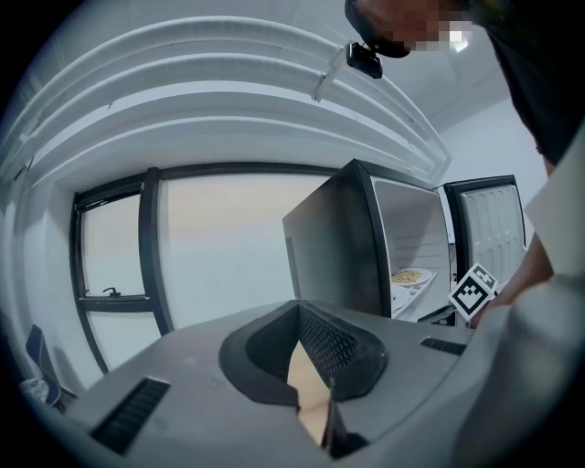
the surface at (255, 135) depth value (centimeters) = 70.1
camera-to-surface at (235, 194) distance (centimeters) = 89.8
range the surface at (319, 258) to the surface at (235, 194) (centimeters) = 84.5
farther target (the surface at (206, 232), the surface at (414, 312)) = surface at (206, 232)
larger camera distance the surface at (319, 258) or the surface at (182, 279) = surface at (182, 279)
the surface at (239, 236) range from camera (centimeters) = 86.4
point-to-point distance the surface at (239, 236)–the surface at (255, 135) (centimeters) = 63.3
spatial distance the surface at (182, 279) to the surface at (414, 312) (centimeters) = 118.6
